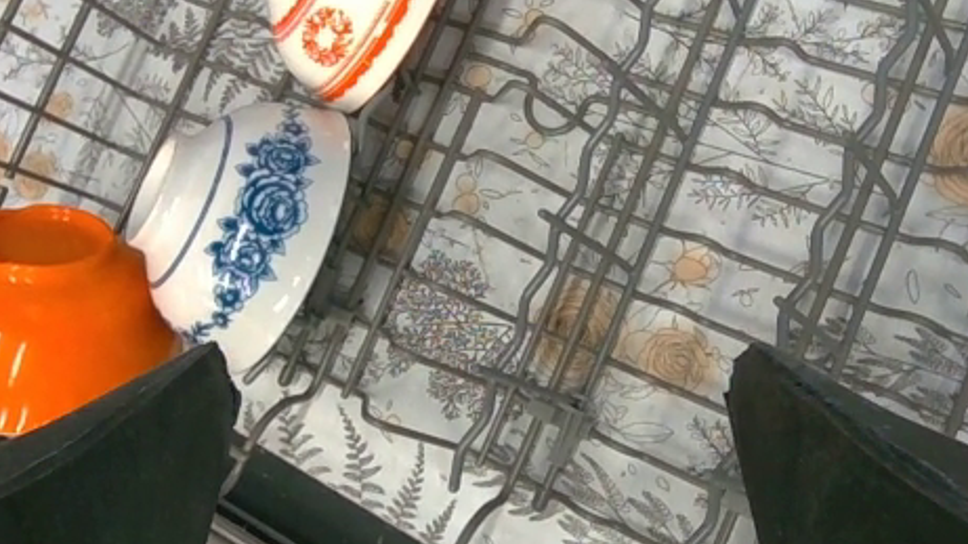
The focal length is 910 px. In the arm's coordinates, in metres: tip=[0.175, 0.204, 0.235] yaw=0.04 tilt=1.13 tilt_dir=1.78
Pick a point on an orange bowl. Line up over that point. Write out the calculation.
Orange bowl: at (26, 328)
Spot straight below the gripper: (680, 424)
Offset right in the image: about -0.228 m
Offset up in the image: about 0.034 m
Image right, in the arm's axes = (cos(yaw), sin(yaw)) = (cos(0.04), sin(0.04)) = (0.999, 0.040)
Image up, in the arm's axes = (-sin(yaw), cos(yaw)) = (-0.040, 0.999)
Move = offset right * image right + offset up * image up = -0.228 * (0.999, 0.040) + 0.034 * (-0.040, 0.999) = (-0.229, 0.025) m
New position = tip + move = (0.175, 0.204) + (-0.229, 0.025) = (-0.054, 0.229) m
Distance to move = sqrt((-0.229)^2 + 0.025^2) = 0.230 m
Lined up before the move (within 0.02 m)? 0.230 >= 0.02, so no
